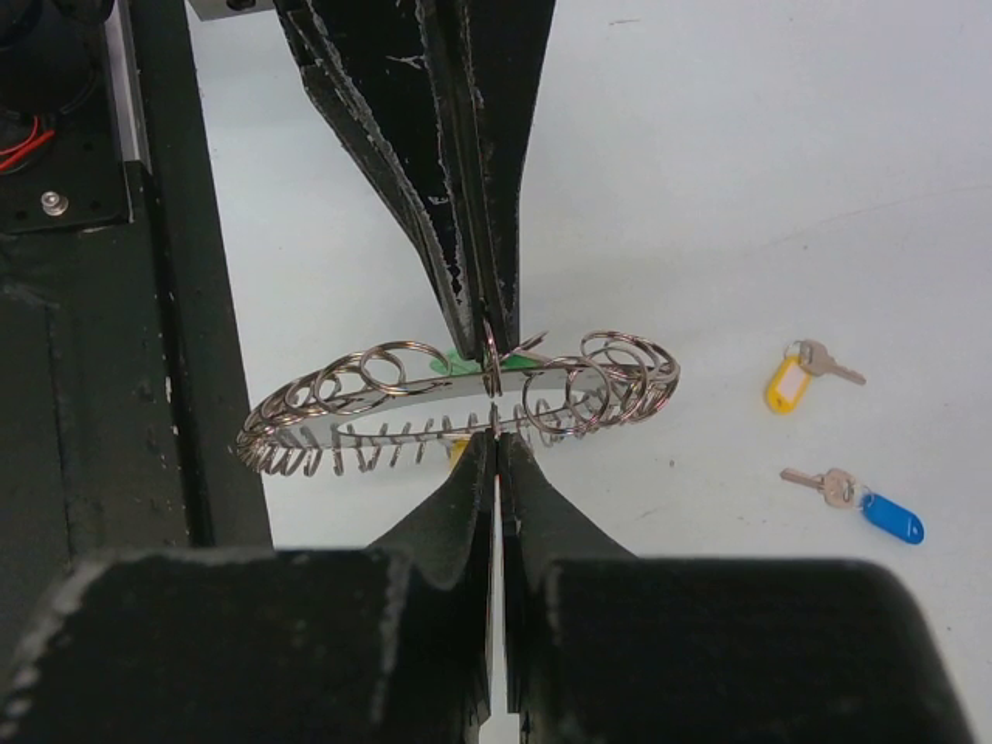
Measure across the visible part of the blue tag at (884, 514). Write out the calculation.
True size ≈ 4.6 cm
Edge pixels: (862, 502), (922, 534)
Apparent size = sqrt((922 - 862)^2 + (534 - 502)^2) = 68 px
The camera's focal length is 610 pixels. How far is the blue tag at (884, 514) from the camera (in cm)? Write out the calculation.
Distance from the camera = focal length * true size / apparent size = 610 * 4.6 / 68 = 41.3 cm
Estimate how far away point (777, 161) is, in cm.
45.7
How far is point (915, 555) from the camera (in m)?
0.403
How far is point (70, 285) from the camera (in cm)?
35.4
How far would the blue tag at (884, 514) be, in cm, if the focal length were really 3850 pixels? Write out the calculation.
Distance from the camera = focal length * true size / apparent size = 3850 * 4.6 / 68 = 260.4 cm
